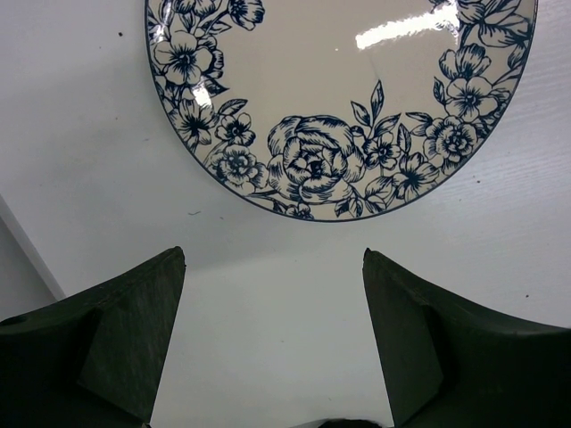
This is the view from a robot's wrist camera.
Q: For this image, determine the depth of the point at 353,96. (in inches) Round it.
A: 9 in
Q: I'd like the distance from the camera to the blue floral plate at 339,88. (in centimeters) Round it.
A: 22 cm
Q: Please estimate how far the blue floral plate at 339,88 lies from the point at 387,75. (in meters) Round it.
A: 0.03 m
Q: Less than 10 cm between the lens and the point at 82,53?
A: no
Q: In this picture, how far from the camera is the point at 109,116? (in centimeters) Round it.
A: 24 cm
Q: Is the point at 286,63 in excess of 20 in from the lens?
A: no
